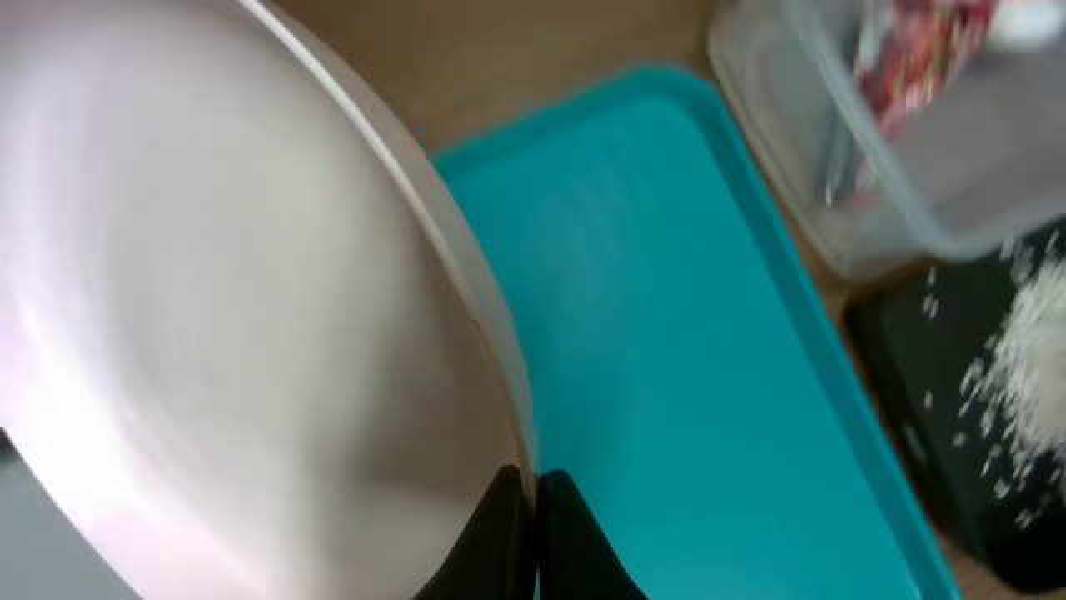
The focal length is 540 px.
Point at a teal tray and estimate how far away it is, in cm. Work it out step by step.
Pixel: (708, 427)
Opposite edges: (541, 451), (825, 315)
Size in pixels = √((825 − 541)² + (451 − 315)²) = 315 px
Actual size ≈ 19.0 cm
Distance from the camera = focal length × actual size ÷ size in pixels = 540 × 19.0 ÷ 315 = 32.6 cm
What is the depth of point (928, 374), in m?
0.34
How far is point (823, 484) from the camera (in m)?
0.33
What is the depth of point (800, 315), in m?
0.33
